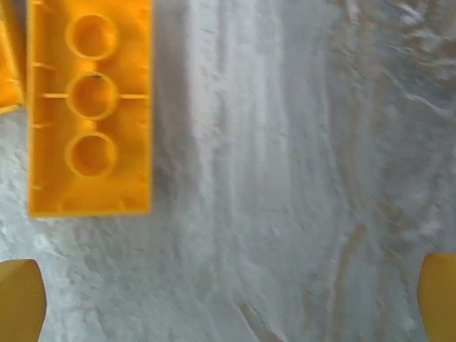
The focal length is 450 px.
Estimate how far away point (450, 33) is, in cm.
16.5
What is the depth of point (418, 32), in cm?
16.2
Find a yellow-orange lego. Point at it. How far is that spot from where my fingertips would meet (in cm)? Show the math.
Where the fingertips would meet: pixel (232, 278), depth ≈ 9.3 cm
Yellow-orange lego: pixel (91, 24), depth ≈ 12.2 cm
Forward = object depth - fingertip depth = 12.2 - 9.3 = 2.9 cm
Right of the fingertips ≈ -3.8 cm
Down from the fingertips ≈ -5.8 cm
Total distance = √(forward² + right² + down²) = √(2.9² + (-3.8)² + (-5.8)²) = 7.5 cm
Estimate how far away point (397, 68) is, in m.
0.161
